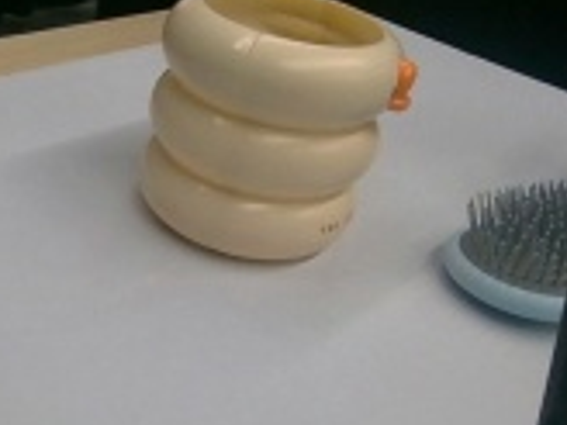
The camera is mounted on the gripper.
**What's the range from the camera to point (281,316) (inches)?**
12.5

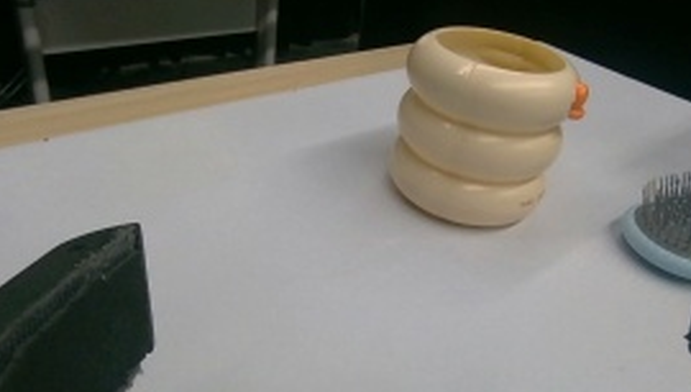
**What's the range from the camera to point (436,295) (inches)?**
11.3

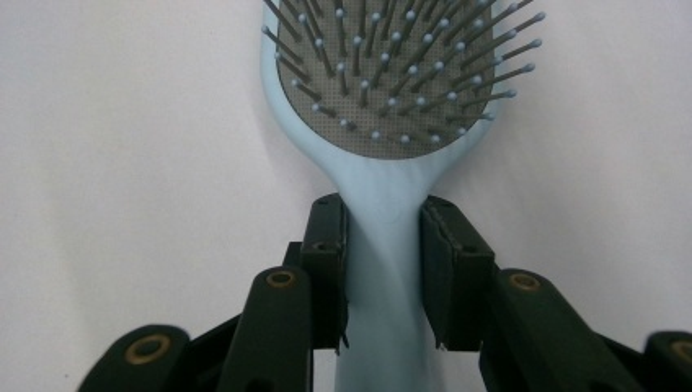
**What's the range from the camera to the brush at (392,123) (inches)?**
3.3

